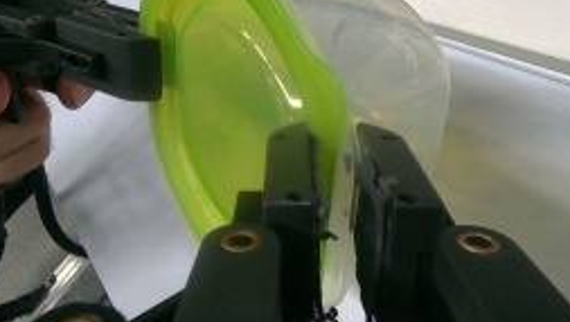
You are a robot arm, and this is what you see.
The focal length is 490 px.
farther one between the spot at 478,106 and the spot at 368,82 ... The spot at 478,106.
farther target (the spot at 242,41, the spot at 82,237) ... The spot at 82,237.
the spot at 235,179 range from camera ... 17.5cm.
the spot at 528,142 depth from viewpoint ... 19.0cm.
